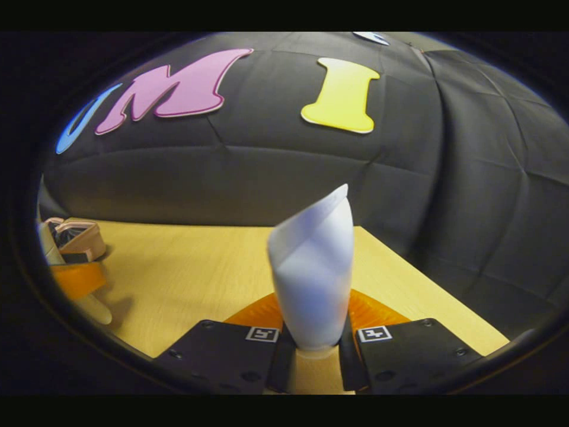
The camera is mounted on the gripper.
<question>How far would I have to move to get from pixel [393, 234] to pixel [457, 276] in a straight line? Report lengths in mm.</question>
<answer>288 mm</answer>
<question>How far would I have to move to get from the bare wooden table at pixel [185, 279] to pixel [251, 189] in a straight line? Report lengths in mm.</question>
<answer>241 mm</answer>
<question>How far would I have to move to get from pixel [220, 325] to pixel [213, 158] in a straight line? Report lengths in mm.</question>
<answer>345 mm</answer>
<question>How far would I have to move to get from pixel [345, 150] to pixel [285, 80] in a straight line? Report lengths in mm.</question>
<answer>223 mm</answer>
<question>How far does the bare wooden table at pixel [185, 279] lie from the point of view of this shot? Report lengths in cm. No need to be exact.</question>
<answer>23 cm</answer>
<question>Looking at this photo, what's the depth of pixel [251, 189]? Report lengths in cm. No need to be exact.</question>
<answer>39 cm</answer>
